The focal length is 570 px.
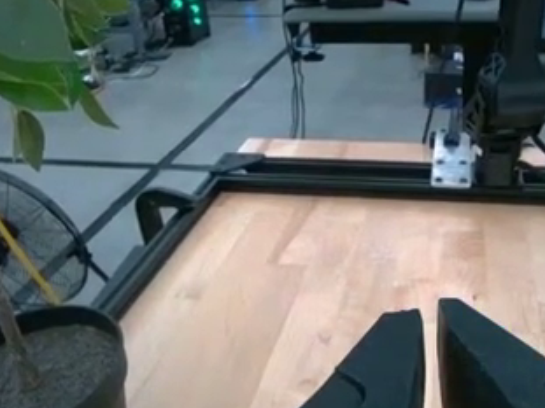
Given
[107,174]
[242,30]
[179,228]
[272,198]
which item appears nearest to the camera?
[179,228]

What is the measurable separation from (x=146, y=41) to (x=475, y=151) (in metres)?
4.961

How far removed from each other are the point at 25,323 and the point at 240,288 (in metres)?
0.214

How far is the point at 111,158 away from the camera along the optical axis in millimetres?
3252

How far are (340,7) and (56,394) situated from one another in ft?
3.042

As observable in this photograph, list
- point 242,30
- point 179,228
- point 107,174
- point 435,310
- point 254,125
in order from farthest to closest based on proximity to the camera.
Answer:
1. point 242,30
2. point 254,125
3. point 107,174
4. point 179,228
5. point 435,310

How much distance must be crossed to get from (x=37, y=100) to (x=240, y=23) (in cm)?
568.3

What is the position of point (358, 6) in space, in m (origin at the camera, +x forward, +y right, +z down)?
(1.099, 0.169, -0.385)

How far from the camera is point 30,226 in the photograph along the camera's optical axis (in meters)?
1.875

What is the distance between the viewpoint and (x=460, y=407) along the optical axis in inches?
3.25

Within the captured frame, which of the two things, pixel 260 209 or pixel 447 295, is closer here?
pixel 447 295

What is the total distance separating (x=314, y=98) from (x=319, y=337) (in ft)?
10.054

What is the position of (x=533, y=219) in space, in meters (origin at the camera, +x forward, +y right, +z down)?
(0.631, 0.309, 0.018)

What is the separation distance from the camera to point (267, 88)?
158.67 inches

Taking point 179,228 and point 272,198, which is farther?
point 272,198

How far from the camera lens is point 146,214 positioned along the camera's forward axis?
73.4 centimetres

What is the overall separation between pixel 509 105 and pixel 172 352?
0.425 meters

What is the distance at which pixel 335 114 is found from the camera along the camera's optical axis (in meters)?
3.194

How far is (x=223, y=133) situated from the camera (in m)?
3.386

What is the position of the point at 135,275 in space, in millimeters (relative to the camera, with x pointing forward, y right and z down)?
(611, -136, 74)

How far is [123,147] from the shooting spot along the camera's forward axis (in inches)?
132.32

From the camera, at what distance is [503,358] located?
0.073 metres
